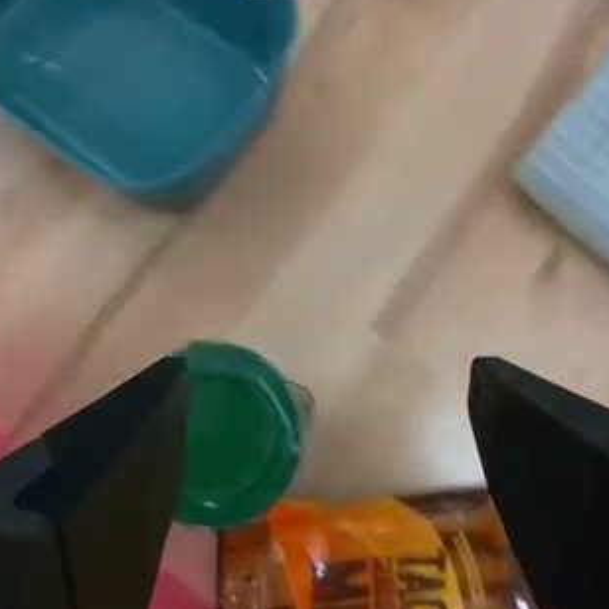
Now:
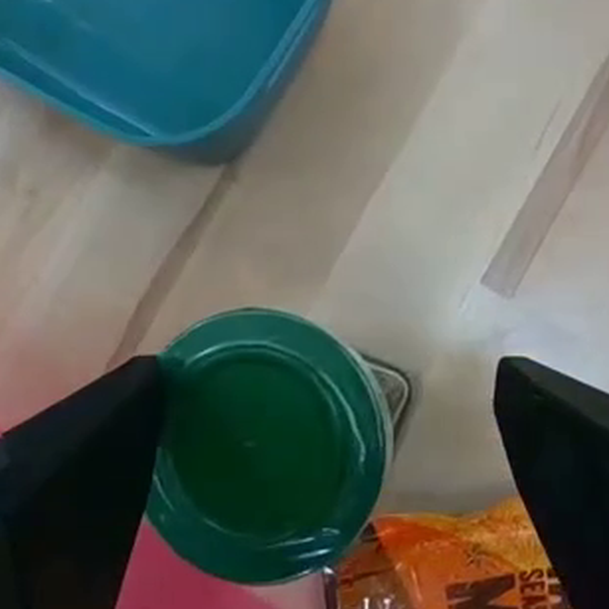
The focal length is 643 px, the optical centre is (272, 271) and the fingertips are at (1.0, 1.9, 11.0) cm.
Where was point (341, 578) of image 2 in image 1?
[229, 545]
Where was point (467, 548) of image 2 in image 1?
[336, 534]
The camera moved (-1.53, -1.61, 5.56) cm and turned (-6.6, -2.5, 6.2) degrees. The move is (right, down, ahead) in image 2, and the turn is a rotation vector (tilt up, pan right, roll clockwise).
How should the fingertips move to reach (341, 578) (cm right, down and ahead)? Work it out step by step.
Same point in image 1: (229, 545)
Lens distortion: small
Without the rotation = (229, 545) rotated by (6.6, 2.5, -6.2) degrees = (283, 463)
Disparity in y = 463 - 578 = -115 px
Pixels from centre = 463 - 271 = 192 px
Depth = (focal length * move down - pixels from centre * move ahead) / disparity = (643 * (-1.61) - 192 * 5.56) / (-115) = (-1035.23 - 1067.52) / (-115) = -2102.75 / (-115) = 18.3 cm
Right of the camera = (x - centre x) * depth / focal length = (341 - 272) * 18.3 / 643 = 2.0 cm
Down from the camera = (y - centre y) * depth / focal length = (578 - 271) * 18.3 / 643 = 8.7 cm
From the fingertips = (right, down, depth) - fingertips = (2.0, 8.7, 18.3) - (1.0, 1.9, 11.0) = (1.0, 6.8, 7.3) cm
Between the fingers? no
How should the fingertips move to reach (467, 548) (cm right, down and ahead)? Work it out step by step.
Same point in image 1: (336, 534)
Lens distortion: small
Without the rotation = (336, 534) rotated by (6.6, 2.5, -6.2) degrees = (385, 443)
Disparity in y = 443 - 548 = -105 px
Pixels from centre = 443 - 271 = 172 px
Depth = (focal length * move down - pixels from centre * move ahead) / disparity = (643 * (-1.61) - 172 * 5.56) / (-105) = (-1035.23 - 956.32) / (-105) = -1991.55 / (-105) = 19.0 cm
Right of the camera = (x - centre x) * depth / focal length = (467 - 272) * 19.0 / 643 = 5.8 cm
Down from the camera = (y - centre y) * depth / focal length = (548 - 271) * 19.0 / 643 = 8.2 cm
From the fingertips = (right, down, depth) - fingertips = (5.8, 8.2, 19.0) - (1.0, 1.9, 11.0) = (4.8, 6.3, 8.0) cm
Between the fingers? no
